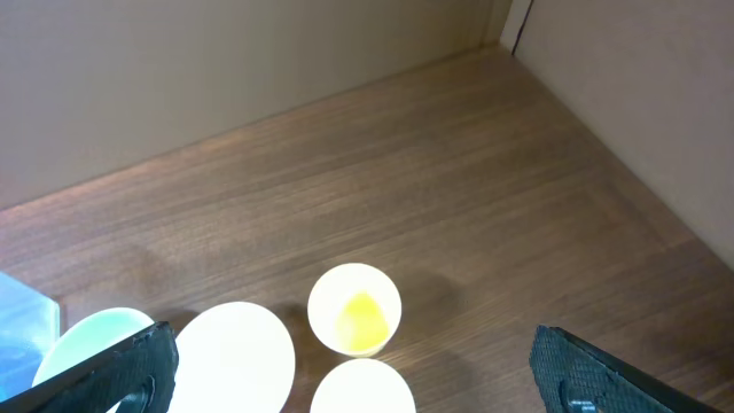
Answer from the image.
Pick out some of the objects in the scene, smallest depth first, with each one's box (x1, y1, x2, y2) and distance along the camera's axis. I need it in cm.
white cup: [311, 359, 416, 413], 29.5 cm
white cup: [307, 263, 401, 357], 34.3 cm
light green cup: [32, 307, 154, 385], 36.2 cm
white cup: [169, 302, 296, 413], 37.2 cm

